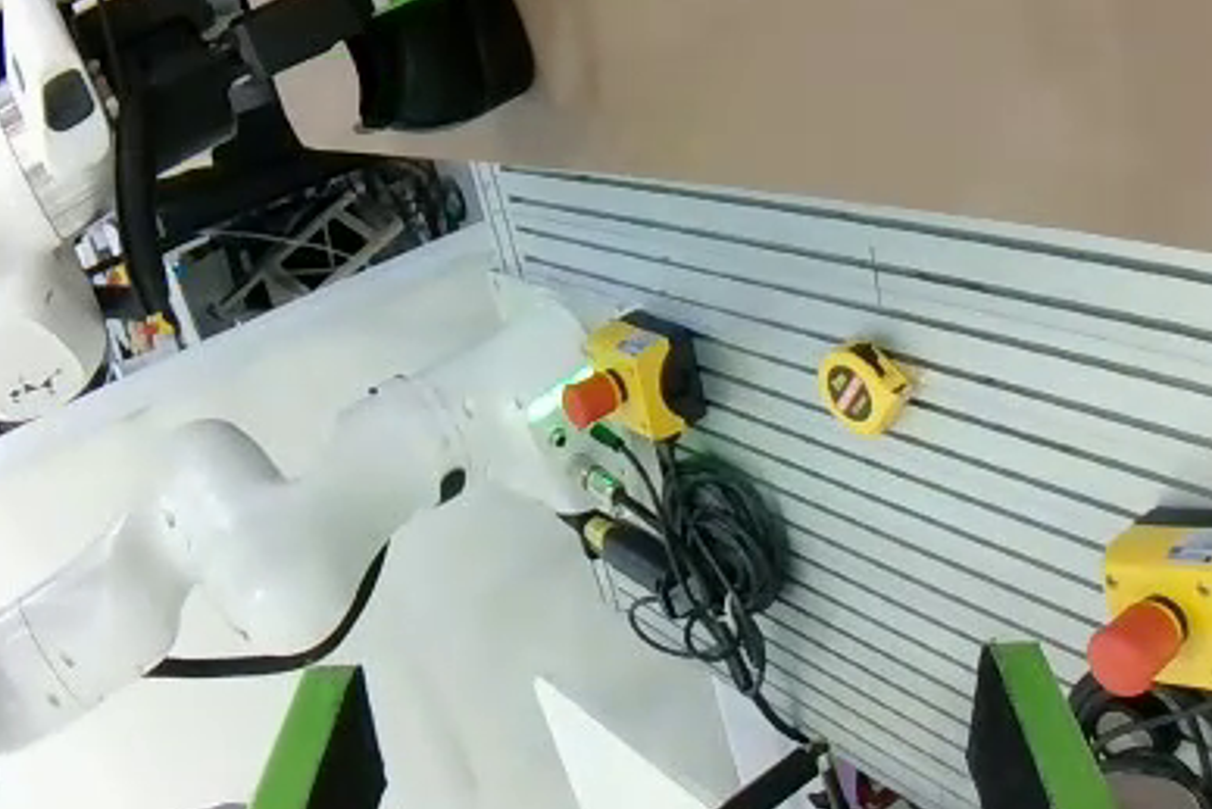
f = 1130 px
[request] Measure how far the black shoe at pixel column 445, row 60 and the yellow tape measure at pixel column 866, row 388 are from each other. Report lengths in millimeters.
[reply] Somewhere around 328 mm.
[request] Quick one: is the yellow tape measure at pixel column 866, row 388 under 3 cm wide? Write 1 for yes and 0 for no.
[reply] 0
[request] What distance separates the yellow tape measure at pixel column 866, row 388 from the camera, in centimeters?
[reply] Somewhere near 71.0 cm.
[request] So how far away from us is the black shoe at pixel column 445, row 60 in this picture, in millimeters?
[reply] Estimated at 594 mm.
